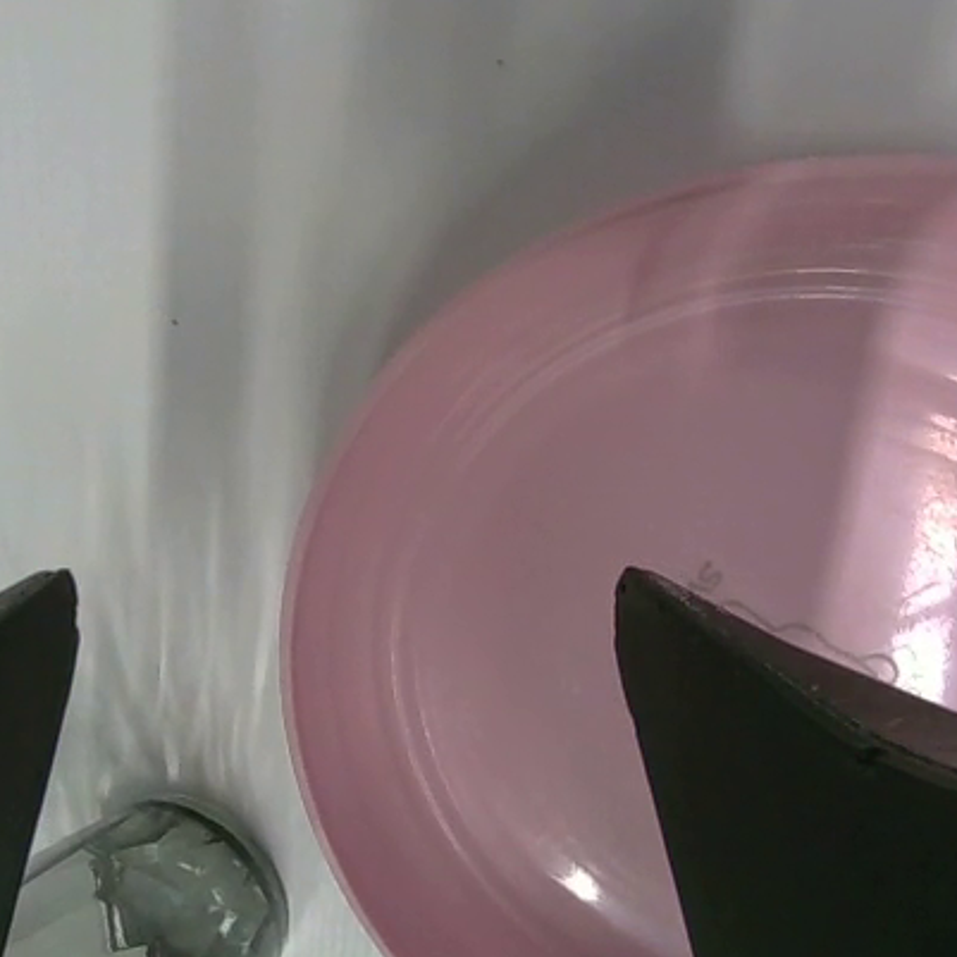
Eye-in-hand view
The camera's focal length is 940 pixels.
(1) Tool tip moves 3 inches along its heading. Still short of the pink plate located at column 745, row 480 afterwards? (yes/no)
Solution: no
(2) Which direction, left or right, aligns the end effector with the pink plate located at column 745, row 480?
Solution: right
